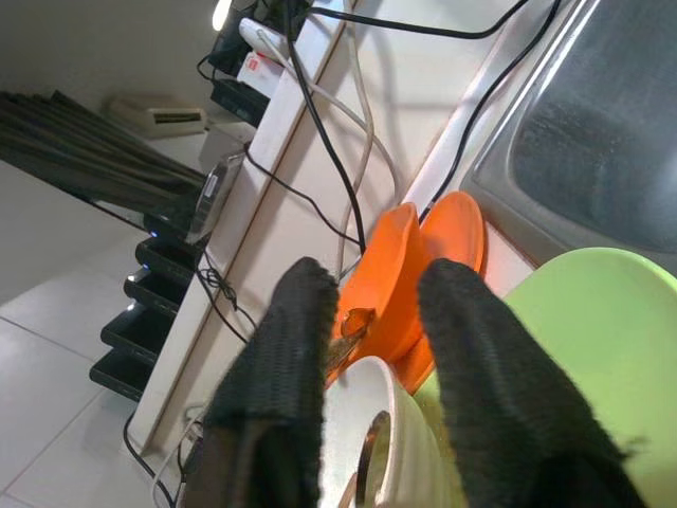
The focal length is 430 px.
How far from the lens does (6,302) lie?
90.7 cm

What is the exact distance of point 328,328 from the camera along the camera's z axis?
0.280ft

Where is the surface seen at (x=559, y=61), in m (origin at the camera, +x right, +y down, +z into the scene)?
(0.208, -0.185, 0.399)

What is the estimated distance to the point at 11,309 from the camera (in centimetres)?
89.7

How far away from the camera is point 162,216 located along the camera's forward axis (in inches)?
24.98

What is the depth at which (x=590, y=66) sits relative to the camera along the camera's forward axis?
395 mm

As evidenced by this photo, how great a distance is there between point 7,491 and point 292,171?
0.627m

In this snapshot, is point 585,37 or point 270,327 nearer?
point 270,327

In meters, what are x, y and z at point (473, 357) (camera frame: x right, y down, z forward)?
(0.022, 0.017, 0.071)

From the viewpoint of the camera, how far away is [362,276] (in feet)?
1.574

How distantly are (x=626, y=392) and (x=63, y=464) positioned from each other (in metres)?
0.825

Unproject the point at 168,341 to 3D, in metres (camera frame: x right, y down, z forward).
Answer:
(-0.265, 0.132, 0.650)

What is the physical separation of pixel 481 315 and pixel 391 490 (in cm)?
10.7

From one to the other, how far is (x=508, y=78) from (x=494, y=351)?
1.629 feet

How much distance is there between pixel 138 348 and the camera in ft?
2.358

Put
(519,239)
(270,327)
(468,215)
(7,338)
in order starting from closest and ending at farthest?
(270,327)
(519,239)
(468,215)
(7,338)

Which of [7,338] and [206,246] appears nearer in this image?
[206,246]

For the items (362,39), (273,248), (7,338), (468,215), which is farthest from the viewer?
(7,338)

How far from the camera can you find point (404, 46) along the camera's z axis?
0.503 meters

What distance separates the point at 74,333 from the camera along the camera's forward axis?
0.913 m

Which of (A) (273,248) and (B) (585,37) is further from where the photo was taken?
(A) (273,248)

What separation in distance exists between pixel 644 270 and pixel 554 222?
0.132 meters

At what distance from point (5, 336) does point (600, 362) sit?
3.376 ft
